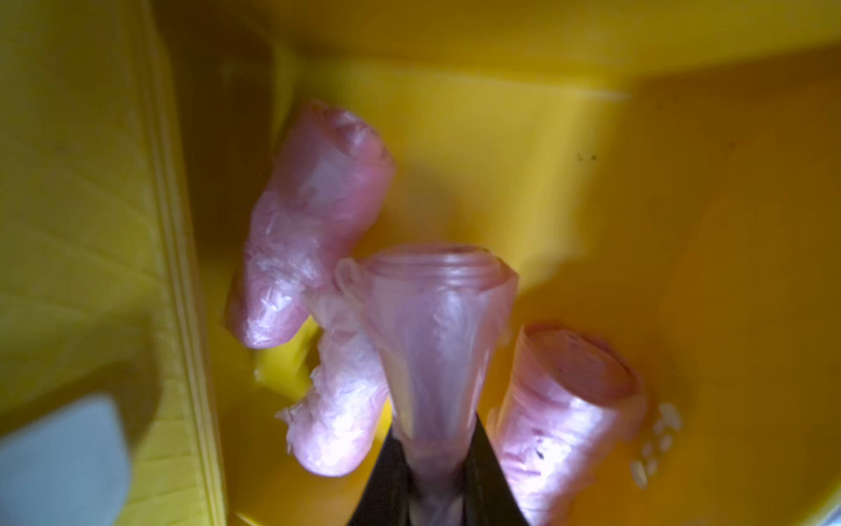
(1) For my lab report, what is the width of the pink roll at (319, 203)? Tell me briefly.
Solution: Around 3.6 centimeters, I'd say.
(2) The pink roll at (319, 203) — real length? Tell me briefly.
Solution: close to 9.4 centimeters
